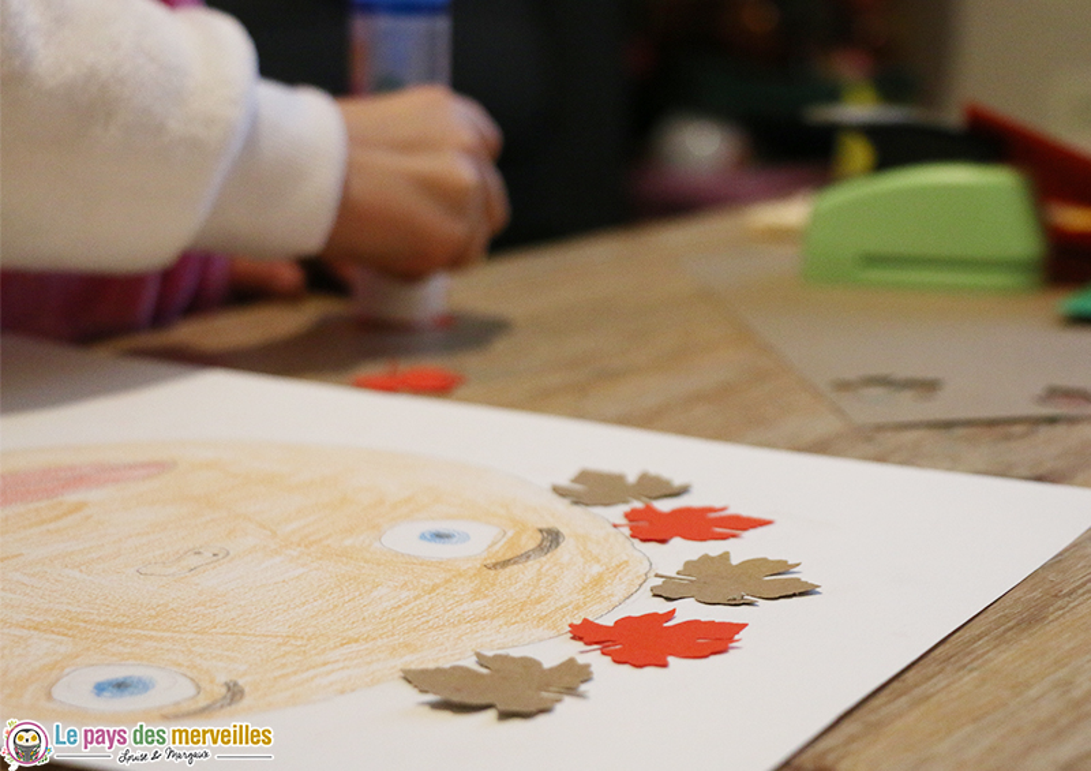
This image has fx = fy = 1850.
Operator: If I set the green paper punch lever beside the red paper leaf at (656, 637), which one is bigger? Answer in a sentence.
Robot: The green paper punch lever comes out bigger.
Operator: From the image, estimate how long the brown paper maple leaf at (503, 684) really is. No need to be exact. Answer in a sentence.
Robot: My estimate is 29 mm.
